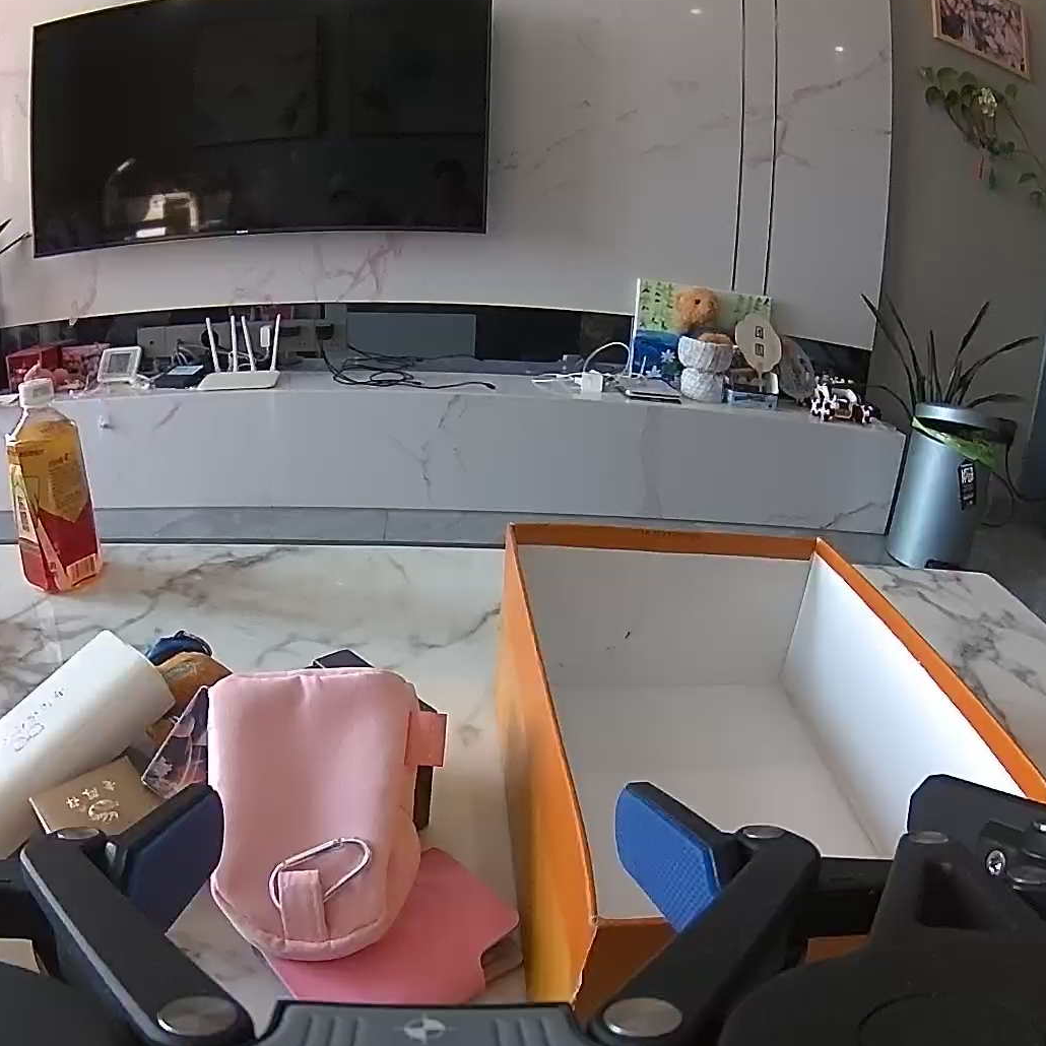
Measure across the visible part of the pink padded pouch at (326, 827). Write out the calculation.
Physical size ≈ 11.6 cm
Endpoints: (326, 669), (326, 959)
Size in the image = 959 - 669 = 290 px
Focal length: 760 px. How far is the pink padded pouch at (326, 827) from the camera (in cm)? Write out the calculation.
Depth = focal length * physical size / size in the image = 760 * 11.6 / 290 = 30.4 cm
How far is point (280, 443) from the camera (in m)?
1.76
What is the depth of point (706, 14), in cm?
140.0
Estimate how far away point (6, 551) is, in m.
0.67
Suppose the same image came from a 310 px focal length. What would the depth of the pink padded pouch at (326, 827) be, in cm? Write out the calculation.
Depth = focal length * physical size / size in the image = 310 * 11.6 / 290 = 12.4 cm
